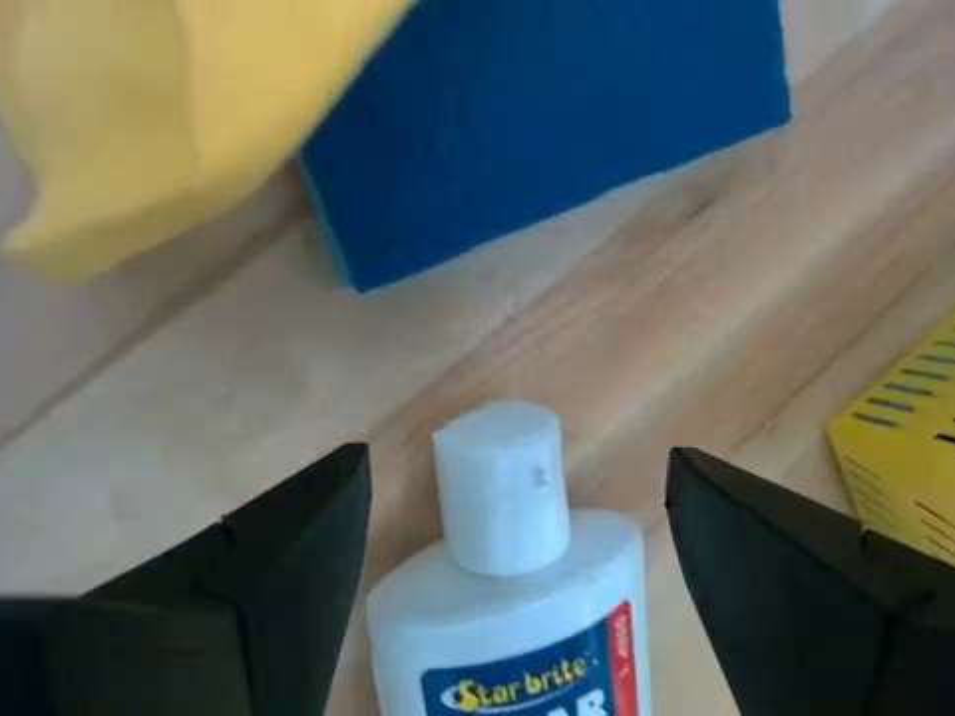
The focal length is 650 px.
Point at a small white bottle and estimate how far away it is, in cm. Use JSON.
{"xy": [506, 615], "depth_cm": 13.0}
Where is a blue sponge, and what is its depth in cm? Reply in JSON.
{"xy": [524, 102], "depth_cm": 12.3}
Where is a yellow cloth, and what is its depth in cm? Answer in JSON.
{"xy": [162, 96], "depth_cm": 8.4}
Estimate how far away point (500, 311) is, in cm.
14.6
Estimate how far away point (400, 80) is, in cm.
11.4
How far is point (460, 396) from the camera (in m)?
0.148
